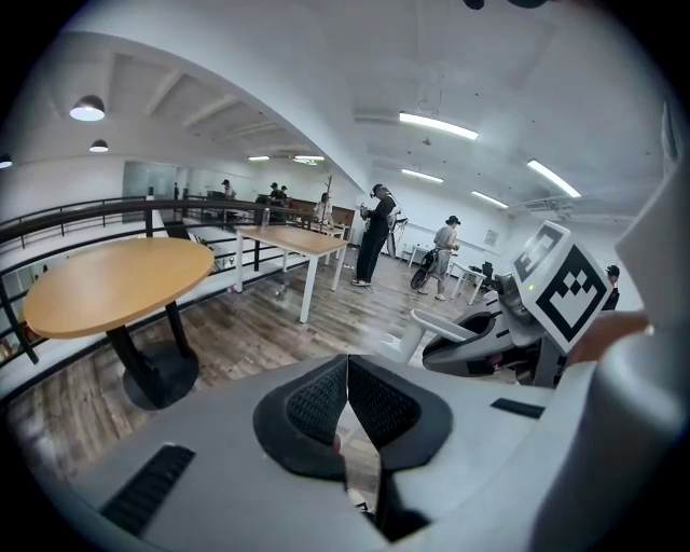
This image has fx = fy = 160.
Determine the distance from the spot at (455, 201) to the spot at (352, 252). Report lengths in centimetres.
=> ~408.0 centimetres.
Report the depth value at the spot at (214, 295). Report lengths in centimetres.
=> ~147.1 centimetres.
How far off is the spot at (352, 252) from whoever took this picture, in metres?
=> ~5.026 metres.
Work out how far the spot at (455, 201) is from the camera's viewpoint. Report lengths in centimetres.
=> ~475.0 centimetres.
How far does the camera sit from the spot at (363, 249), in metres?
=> ~2.754 metres.
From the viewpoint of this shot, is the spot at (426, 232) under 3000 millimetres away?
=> No.
